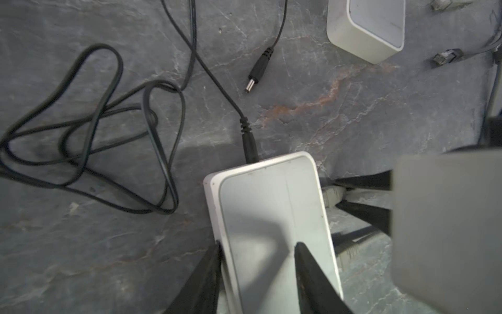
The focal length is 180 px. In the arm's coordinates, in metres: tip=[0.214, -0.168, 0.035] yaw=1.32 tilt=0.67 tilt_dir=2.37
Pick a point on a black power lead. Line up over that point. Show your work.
Black power lead: pixel (257, 72)
Spot straight below the gripper: (252, 256)
Error right in the image ≈ 0.010 m
Error up in the image ≈ 0.106 m
Image right, in the arm's axes = (cos(yaw), sin(yaw)) = (cos(1.32), sin(1.32)) = (0.248, 0.969)
Image up, in the arm's axes = (-sin(yaw), cos(yaw)) = (-0.969, 0.248)
Move = error right × image right + error up × image up = 0.010 × (0.248, 0.969) + 0.106 × (-0.969, 0.248) = (-0.100, 0.036) m
Goal = tip + move = (0.214, -0.168) + (-0.100, 0.036) = (0.114, -0.132) m
Length of the move = √((-0.100)² + 0.036²) = 0.106 m
Lined up already (within 0.02 m)? 0.106 ≥ 0.02, so no
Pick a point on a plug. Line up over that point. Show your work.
Plug: pixel (452, 55)
Spot straight below the gripper: (252, 256)
Error right in the image ≈ 0.257 m
Error up in the image ≈ 0.172 m
Image right, in the arm's axes = (cos(yaw), sin(yaw)) = (cos(1.32), sin(1.32)) = (0.248, 0.969)
Image up, in the arm's axes = (-sin(yaw), cos(yaw)) = (-0.969, 0.248)
Move = error right × image right + error up × image up = 0.257 × (0.248, 0.969) + 0.172 × (-0.969, 0.248) = (-0.103, 0.292) m
Goal = tip + move = (0.214, -0.168) + (-0.103, 0.292) = (0.111, 0.124) m
Length of the move = √((-0.103)² + 0.292²) = 0.310 m
Lined up already (within 0.02 m)? 0.310 ≥ 0.02, so no
